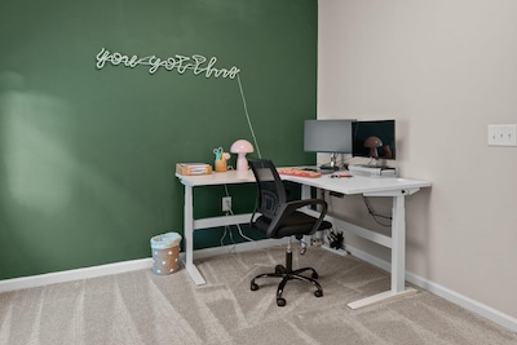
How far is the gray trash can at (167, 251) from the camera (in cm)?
304.1
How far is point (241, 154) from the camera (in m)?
3.44
